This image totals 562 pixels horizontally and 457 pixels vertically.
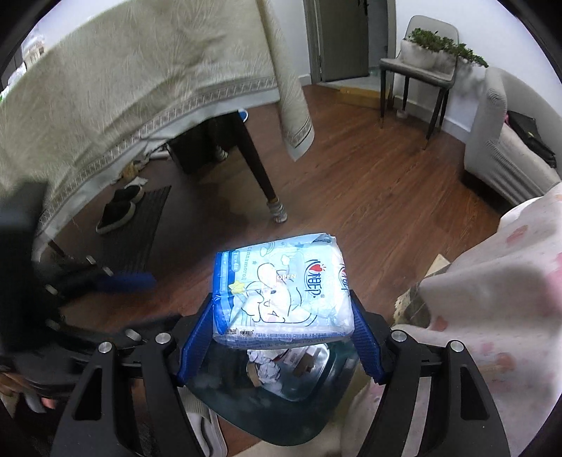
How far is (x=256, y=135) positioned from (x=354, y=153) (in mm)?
556

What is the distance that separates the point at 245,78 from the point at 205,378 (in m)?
0.669

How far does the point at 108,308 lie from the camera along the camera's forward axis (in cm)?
61.3

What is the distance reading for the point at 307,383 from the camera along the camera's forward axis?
41.7cm

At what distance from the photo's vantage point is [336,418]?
0.341 metres

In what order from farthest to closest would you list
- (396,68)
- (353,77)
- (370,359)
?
(353,77), (396,68), (370,359)

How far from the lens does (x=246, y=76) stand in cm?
28.2

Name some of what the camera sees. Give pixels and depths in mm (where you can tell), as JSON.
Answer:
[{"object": "light-blue tissue pack", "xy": [281, 292], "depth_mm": 101}, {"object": "pink-patterned cloth", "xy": [499, 316]}]

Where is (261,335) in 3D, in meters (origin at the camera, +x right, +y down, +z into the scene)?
(-0.009, 0.046, 0.093)

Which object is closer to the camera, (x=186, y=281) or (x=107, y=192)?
(x=186, y=281)

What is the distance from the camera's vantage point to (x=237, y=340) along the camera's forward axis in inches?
3.72

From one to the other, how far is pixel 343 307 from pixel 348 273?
53.9cm

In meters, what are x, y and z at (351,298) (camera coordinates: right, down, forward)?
(0.035, 0.030, 0.099)

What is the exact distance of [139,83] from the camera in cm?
20.4

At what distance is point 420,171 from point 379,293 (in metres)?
0.647

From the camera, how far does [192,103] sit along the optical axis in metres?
0.288

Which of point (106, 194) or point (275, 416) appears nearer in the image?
point (275, 416)

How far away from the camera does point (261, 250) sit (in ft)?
0.382
